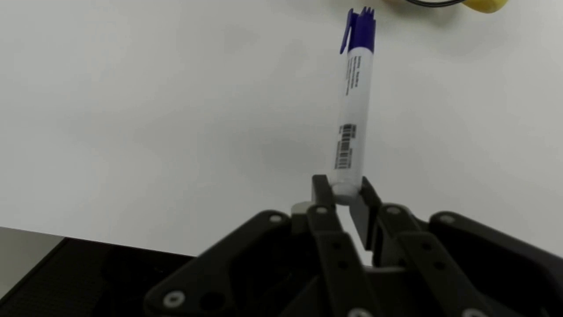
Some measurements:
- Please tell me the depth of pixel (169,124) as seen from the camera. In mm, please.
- Around 367 millimetres.
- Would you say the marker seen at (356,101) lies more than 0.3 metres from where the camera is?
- No.
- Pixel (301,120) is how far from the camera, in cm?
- Around 35.8 centimetres.
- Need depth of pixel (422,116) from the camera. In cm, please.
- Around 34.9 centimetres.
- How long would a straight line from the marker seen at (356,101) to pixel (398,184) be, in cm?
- Around 24.1 centimetres.
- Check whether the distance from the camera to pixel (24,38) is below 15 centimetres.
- No.
